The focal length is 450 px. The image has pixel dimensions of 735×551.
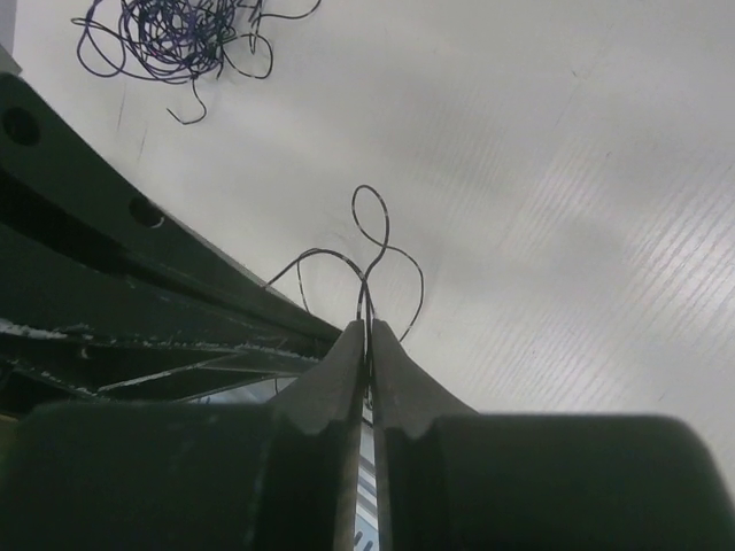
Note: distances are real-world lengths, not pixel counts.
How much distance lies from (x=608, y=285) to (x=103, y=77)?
1.594ft

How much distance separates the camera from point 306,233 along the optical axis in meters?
0.35

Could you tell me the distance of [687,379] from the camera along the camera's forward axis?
0.24 metres

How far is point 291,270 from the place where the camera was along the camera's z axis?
1.196 ft

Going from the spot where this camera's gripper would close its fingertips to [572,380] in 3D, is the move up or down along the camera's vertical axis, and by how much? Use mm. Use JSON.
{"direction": "down", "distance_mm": 43}

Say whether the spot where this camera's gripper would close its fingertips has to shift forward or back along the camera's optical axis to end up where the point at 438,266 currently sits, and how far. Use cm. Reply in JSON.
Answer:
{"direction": "forward", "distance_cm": 15.5}

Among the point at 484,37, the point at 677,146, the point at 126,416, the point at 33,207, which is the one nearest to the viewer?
the point at 126,416

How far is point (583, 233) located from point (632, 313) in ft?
0.17

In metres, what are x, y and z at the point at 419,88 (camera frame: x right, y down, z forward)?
(0.033, -0.126, 0.291)

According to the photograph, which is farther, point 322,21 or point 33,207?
point 322,21

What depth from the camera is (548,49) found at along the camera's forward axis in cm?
25.2

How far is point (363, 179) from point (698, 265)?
0.21 meters

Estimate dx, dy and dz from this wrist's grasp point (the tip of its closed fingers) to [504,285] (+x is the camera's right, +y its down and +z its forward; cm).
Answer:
(8.8, -1.5, 13.5)

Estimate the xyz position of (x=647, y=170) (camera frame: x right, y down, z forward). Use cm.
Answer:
(15.0, -6.0, 23.9)

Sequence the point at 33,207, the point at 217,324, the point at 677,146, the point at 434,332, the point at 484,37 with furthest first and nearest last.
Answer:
the point at 434,332 → the point at 484,37 → the point at 677,146 → the point at 217,324 → the point at 33,207

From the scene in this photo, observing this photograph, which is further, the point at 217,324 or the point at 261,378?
the point at 261,378

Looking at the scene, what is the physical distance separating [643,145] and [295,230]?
239 mm

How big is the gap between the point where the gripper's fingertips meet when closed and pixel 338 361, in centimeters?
4.4

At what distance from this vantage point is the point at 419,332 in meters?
0.32

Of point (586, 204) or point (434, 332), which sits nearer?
point (586, 204)

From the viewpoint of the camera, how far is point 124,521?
1.16 inches

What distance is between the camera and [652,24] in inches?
8.99

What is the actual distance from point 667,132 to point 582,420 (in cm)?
25.9

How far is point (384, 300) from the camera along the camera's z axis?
32.7cm

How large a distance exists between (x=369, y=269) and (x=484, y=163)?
10.9 cm

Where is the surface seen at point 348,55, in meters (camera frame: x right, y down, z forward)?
(-0.014, -0.158, 0.311)

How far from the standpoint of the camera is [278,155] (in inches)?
13.88
